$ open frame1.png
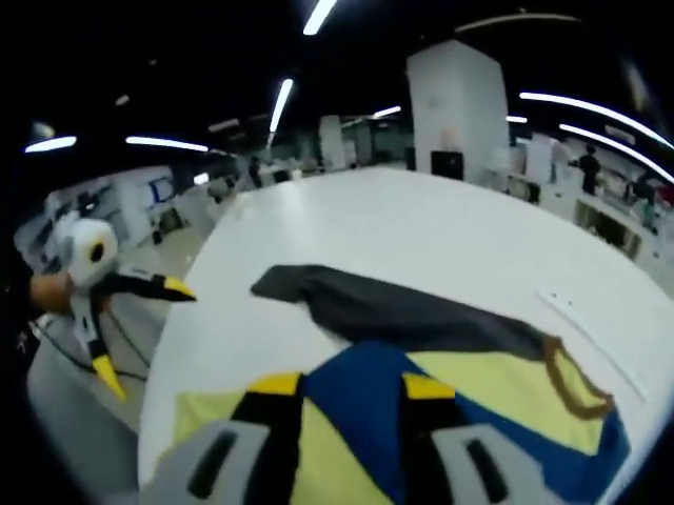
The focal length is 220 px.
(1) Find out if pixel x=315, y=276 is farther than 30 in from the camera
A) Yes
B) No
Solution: B)
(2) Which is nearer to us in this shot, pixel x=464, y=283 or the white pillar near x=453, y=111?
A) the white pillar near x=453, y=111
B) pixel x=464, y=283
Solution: B)
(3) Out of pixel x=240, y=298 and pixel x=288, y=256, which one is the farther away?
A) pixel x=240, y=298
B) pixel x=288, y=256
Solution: B)
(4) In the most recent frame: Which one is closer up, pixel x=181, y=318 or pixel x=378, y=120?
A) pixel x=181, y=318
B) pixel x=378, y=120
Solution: A)
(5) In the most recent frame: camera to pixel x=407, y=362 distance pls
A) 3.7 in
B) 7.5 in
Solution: B)
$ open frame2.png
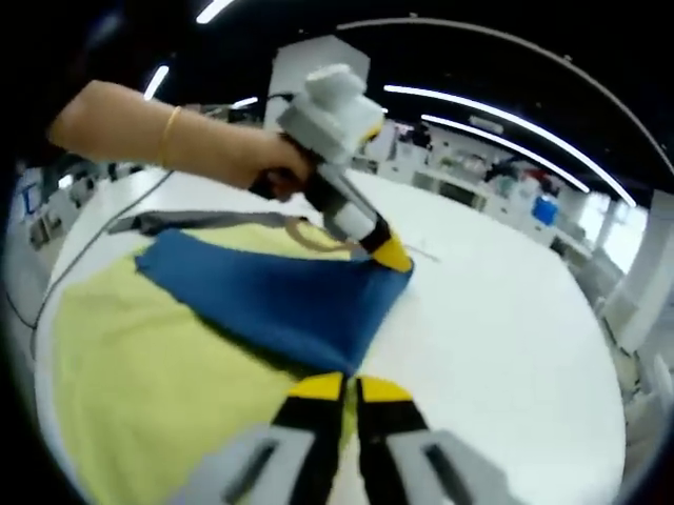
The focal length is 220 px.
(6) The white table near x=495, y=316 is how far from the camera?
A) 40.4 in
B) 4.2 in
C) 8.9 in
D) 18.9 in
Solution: C)
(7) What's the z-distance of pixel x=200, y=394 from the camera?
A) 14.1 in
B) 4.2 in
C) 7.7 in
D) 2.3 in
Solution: B)
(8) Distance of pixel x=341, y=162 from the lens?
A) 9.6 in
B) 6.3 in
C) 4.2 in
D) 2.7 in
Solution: B)
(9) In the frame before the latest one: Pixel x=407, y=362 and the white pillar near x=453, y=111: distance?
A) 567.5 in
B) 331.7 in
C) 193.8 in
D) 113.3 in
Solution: D)
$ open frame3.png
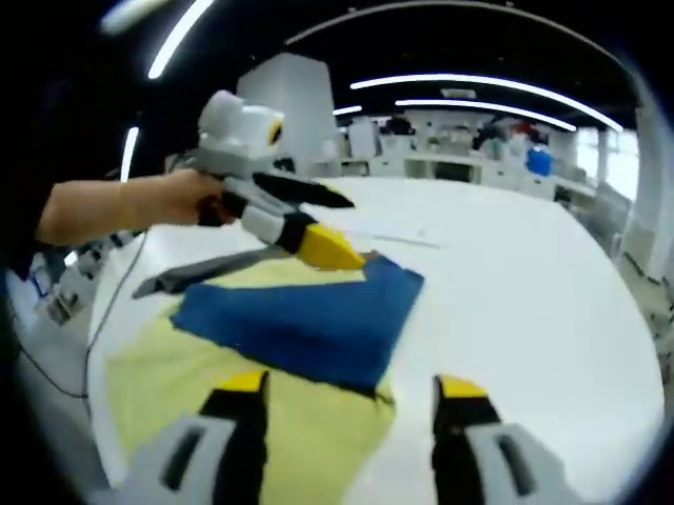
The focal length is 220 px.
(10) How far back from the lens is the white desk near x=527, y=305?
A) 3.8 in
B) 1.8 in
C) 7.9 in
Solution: C)
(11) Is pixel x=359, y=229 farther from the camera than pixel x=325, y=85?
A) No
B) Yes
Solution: A)
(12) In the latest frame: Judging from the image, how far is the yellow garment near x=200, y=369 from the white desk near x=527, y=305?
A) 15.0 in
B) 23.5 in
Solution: A)
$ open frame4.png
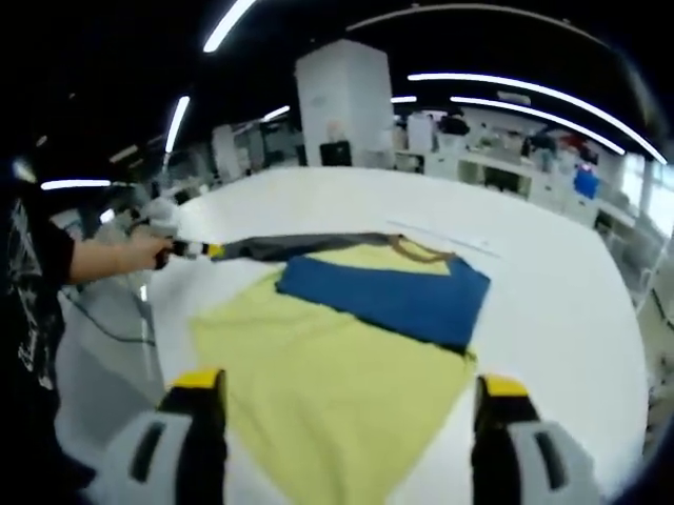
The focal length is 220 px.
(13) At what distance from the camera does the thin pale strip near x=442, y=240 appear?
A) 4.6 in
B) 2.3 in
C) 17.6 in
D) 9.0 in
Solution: C)
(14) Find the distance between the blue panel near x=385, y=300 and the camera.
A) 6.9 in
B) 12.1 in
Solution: B)
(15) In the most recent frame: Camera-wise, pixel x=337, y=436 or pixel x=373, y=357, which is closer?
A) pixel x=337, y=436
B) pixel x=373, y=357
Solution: A)
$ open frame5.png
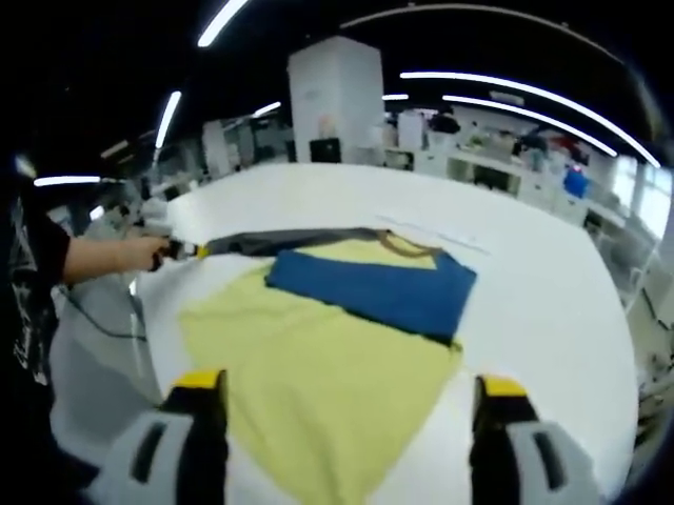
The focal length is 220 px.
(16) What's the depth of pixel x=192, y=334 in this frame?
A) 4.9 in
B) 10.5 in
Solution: B)
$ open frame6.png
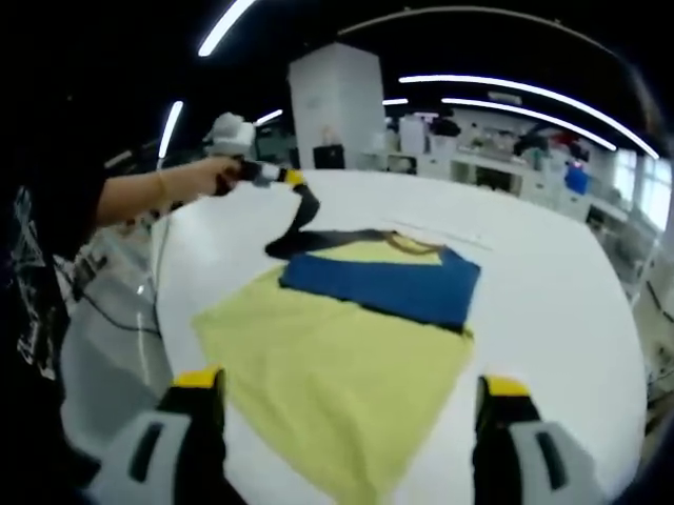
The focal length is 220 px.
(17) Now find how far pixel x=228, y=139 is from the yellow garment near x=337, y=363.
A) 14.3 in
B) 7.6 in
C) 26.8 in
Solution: A)
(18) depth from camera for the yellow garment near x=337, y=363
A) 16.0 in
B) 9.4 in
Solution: B)
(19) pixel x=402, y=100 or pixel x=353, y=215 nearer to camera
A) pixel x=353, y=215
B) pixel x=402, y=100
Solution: A)
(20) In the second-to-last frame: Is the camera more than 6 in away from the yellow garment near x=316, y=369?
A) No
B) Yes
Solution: B)
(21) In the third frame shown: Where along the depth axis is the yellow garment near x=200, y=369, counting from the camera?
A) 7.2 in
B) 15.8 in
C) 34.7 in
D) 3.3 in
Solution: A)
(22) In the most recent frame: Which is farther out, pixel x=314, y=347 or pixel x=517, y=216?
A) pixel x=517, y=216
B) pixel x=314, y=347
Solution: A)
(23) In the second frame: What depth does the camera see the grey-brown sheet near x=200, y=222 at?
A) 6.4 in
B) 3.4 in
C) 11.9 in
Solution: C)
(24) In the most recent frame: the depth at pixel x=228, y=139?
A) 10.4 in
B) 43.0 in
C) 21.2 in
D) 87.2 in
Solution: A)
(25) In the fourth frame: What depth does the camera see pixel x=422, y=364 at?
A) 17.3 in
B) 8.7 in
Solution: B)
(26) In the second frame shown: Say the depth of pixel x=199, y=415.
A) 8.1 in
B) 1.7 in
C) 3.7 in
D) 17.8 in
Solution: C)
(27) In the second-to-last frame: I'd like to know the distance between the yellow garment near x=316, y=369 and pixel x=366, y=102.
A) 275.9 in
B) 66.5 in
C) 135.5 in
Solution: C)
